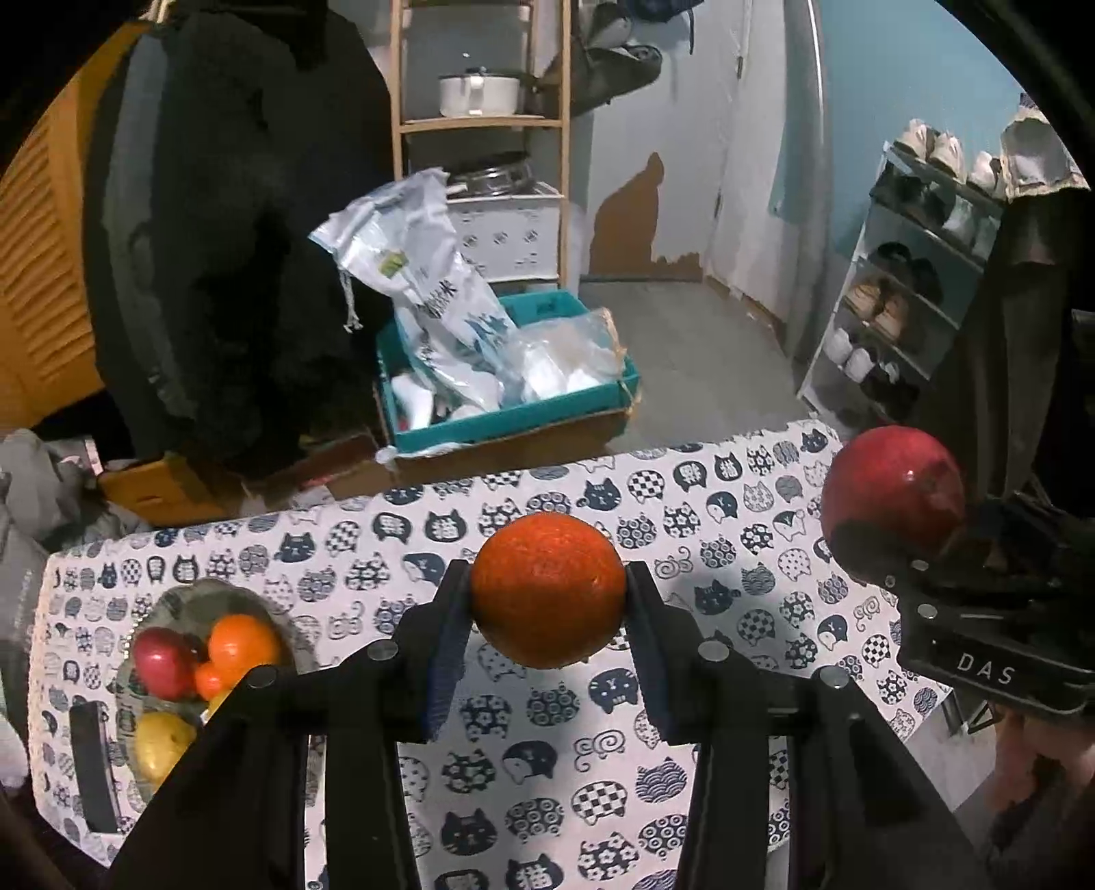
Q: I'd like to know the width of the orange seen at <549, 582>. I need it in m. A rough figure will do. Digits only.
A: 0.04
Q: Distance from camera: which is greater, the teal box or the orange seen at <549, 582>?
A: teal box
